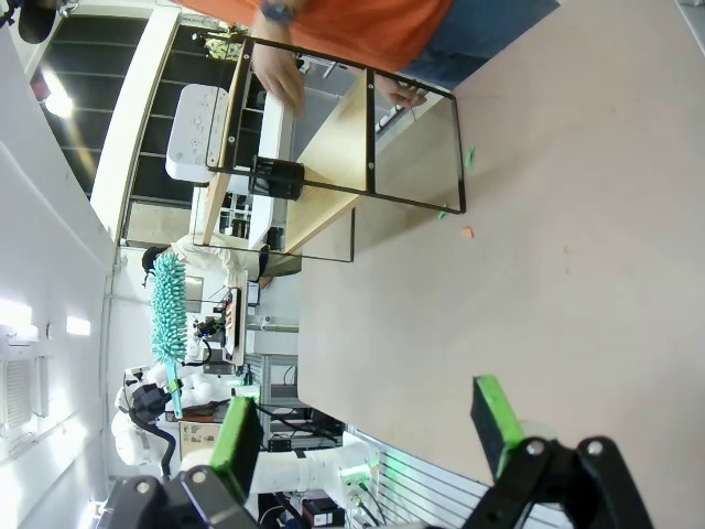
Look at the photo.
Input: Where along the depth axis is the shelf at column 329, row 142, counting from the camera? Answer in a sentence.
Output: It's 64.0 cm away.
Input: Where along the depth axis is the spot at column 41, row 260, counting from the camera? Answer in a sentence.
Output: It's 270.5 cm away.
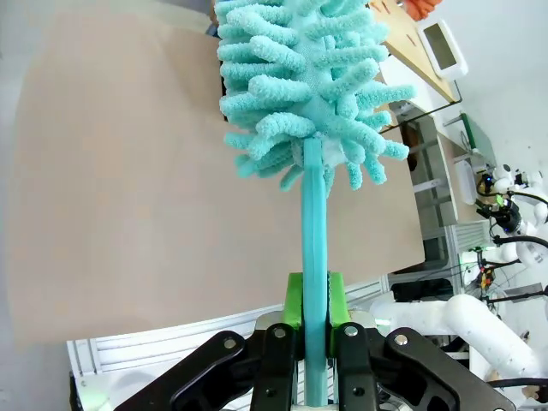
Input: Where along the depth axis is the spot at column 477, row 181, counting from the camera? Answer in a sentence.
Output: It's 197.2 cm away.
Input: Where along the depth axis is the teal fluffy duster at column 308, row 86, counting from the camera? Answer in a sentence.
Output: It's 12.5 cm away.
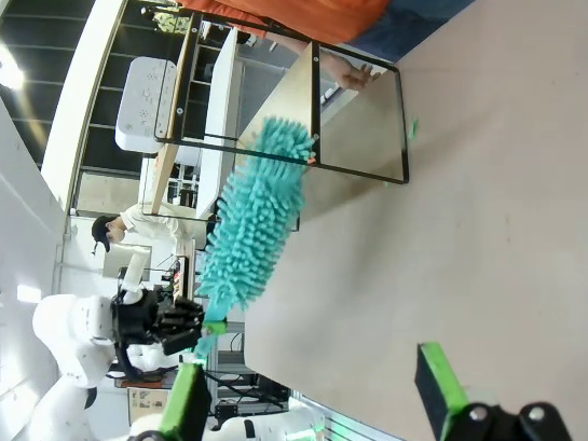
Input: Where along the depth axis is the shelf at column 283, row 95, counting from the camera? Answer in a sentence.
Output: It's 63.2 cm away.
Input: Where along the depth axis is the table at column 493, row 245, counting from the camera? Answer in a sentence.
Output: It's 39.6 cm away.
